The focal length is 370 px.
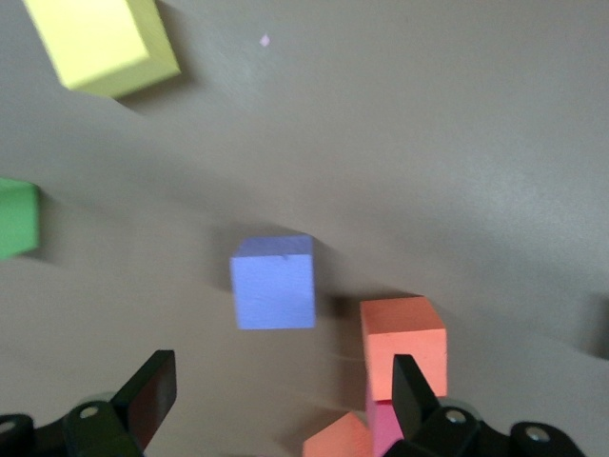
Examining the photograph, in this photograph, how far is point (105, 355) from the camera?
0.369 metres

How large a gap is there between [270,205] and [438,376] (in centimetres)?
19.8

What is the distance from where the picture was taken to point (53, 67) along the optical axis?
303 millimetres

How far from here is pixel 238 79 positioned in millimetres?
300

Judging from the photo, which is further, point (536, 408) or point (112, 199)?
point (536, 408)

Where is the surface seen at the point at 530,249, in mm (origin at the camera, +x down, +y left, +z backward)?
(15, -198, -326)

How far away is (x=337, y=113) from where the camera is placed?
0.303 m

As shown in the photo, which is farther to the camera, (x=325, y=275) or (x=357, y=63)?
(x=325, y=275)

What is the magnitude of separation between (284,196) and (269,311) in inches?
3.95

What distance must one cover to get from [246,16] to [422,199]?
0.206 metres

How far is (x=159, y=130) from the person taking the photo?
0.312m

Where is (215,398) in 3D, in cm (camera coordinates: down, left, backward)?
(17.0, 9.4, -37.6)

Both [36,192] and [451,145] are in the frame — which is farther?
[36,192]

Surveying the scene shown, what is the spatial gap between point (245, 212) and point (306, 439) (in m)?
0.247

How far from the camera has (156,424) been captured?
0.134 metres

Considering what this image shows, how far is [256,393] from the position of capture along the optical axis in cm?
37.3

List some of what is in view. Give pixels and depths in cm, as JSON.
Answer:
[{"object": "purple block", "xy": [274, 282], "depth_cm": 27.8}, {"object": "green cube", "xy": [14, 219], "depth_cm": 31.1}]

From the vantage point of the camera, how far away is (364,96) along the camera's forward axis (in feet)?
0.981
